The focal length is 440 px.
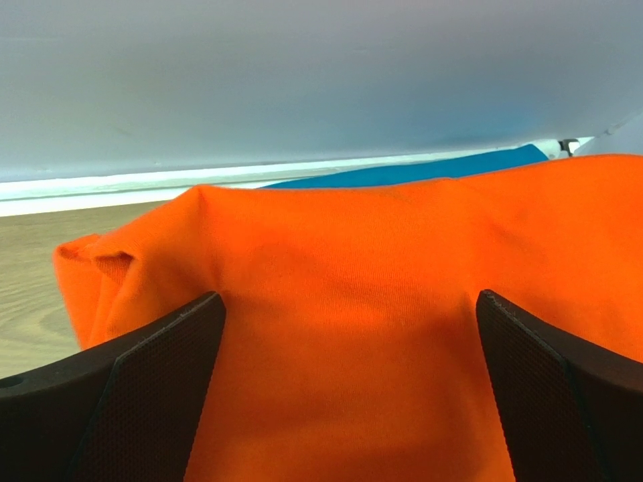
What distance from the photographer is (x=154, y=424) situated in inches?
4.13

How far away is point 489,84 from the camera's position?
0.221m

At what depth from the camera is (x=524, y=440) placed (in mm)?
102

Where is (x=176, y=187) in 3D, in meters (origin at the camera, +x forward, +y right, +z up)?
(0.264, -0.084, 0.031)

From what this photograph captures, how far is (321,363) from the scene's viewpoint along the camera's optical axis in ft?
0.483

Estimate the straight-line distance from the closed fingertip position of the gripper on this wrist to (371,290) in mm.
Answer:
9

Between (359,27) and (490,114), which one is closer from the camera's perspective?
(359,27)

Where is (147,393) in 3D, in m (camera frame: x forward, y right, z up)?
(0.102, -0.039, -0.034)

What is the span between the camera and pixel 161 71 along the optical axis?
184 mm

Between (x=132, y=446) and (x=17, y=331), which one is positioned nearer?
(x=132, y=446)

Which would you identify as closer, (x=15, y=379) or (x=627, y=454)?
(x=627, y=454)

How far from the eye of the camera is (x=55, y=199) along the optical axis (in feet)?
0.837

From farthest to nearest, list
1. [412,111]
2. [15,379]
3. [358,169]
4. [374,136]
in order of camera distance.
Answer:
[358,169] > [374,136] > [412,111] > [15,379]

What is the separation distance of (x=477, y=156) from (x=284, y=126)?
0.133 m

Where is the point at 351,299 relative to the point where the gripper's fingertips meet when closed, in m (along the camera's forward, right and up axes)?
(0.002, 0.001, 0.001)

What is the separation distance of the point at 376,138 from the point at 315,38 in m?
0.094

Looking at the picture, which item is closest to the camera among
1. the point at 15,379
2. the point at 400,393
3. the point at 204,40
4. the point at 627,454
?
the point at 627,454

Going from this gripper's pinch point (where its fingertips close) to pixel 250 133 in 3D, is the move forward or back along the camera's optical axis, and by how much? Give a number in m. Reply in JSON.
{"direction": "forward", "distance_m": 0.088}

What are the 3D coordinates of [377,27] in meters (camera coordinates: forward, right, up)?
(0.173, 0.023, 0.085)

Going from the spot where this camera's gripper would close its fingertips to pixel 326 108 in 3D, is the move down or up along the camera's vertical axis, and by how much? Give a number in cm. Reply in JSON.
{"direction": "up", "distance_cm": 8.9}

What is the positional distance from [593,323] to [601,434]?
103mm

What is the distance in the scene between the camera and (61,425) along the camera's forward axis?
0.246 feet

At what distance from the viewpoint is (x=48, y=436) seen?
0.072 m

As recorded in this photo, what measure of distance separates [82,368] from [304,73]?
0.151 meters

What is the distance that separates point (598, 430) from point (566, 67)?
0.675ft

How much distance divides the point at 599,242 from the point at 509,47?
0.098 m

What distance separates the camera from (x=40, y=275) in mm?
245
